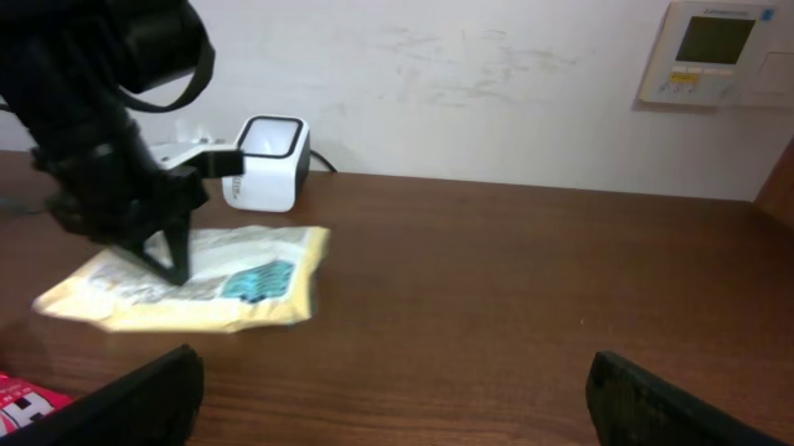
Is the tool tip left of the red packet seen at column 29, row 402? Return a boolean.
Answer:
False
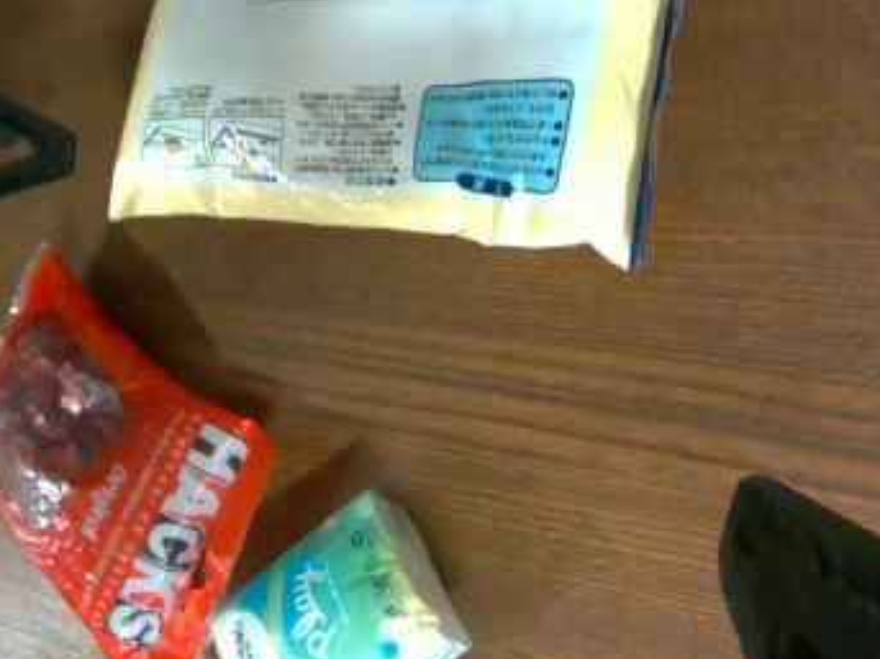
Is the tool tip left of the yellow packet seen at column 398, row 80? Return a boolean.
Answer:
True
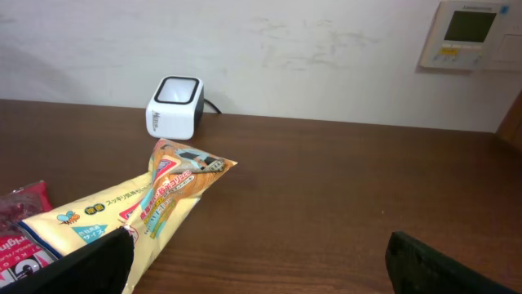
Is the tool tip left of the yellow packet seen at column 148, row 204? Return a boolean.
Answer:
False
